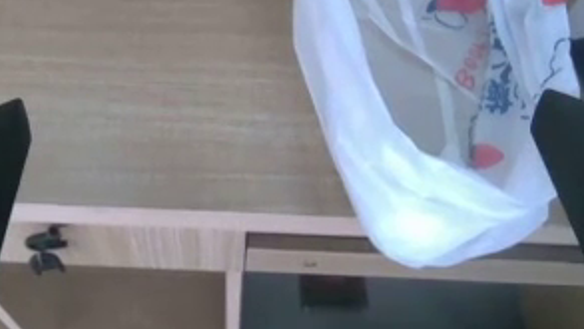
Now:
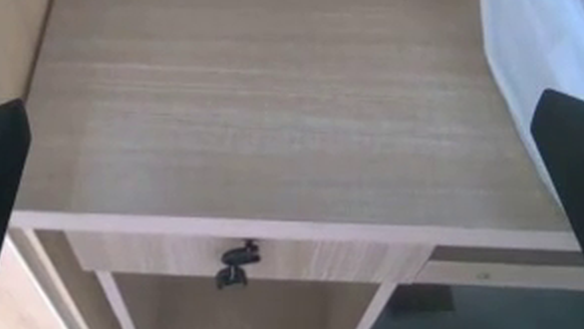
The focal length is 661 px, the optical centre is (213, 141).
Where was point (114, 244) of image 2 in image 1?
out of view
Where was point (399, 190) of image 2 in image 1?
[190, 175]
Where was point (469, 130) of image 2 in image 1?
[271, 117]
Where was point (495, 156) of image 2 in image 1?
[292, 142]
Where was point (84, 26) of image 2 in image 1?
out of view
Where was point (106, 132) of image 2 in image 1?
out of view
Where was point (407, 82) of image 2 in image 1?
[219, 70]
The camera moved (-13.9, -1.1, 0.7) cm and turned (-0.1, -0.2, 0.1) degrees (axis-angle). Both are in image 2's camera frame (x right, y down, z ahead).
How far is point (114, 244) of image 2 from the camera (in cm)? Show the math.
Match in image 1: out of view, so can't triangulate
Depth by eye: about 51.0 cm
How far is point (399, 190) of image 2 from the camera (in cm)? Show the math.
Match in image 1: (190, 175)
Lens distortion: small
Without the rotation = (190, 175) rotated by (0.1, 0.2, -0.1) degrees = (192, 174)
Parallax in x = 192 - 399 = -207 px
Pixels from centre = 192 - 213 = -21 px
Depth = (focal length * move right - pixels from centre * move ahead) / parallax = (661 * (-13.9) - (-21) * 0.7) / (-207) = (-9187.9 - (-14.7)) / (-207) = -9173.2 / (-207) = 44.3 cm
